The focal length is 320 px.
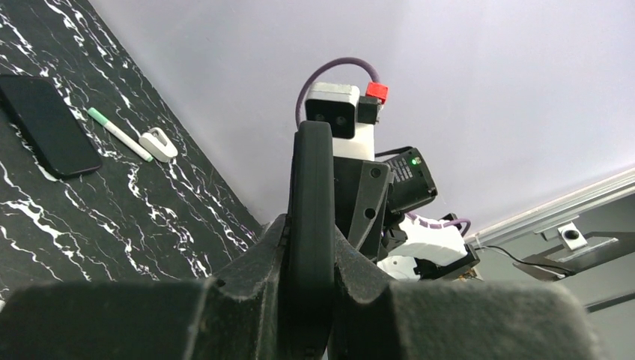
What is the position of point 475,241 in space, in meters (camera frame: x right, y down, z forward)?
(0.417, 0.150, 0.821)

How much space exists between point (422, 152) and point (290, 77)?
34.7 centimetres

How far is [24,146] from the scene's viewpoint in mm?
404

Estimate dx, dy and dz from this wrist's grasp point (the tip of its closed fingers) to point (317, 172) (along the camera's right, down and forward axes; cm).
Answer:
(0.4, -2.1, -4.8)

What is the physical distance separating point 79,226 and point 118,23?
493 mm

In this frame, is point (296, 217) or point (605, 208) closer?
point (296, 217)

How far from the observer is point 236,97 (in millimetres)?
743

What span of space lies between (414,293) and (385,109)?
28.31 inches

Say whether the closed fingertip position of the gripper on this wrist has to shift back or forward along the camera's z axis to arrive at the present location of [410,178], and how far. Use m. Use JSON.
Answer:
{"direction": "forward", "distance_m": 0.176}

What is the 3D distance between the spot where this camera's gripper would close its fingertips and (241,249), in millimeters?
591

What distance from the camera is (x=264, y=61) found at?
27.73 inches

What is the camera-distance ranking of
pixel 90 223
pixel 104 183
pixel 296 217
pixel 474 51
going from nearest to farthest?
pixel 296 217 < pixel 90 223 < pixel 104 183 < pixel 474 51

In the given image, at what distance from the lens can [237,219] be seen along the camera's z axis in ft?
2.464

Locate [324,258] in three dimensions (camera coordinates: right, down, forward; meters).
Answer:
(0.003, 0.020, 0.086)

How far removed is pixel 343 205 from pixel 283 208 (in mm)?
598

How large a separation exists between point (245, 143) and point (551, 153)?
2.313 feet

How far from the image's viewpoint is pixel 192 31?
0.693 metres

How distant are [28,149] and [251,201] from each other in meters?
0.484

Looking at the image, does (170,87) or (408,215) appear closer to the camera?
(408,215)

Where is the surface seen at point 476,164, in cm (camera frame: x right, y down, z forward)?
(38.5, -4.3, 75.3)

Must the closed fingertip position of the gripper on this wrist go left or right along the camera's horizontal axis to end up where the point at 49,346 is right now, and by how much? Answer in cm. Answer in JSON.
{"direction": "left", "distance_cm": 2.2}

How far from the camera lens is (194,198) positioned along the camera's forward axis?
648 millimetres

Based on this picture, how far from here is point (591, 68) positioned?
2.108 feet

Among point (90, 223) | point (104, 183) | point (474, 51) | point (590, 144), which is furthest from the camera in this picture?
point (590, 144)

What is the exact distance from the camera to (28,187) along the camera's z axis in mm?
385

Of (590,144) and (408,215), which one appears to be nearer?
(408,215)

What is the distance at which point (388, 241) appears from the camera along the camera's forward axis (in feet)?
1.289
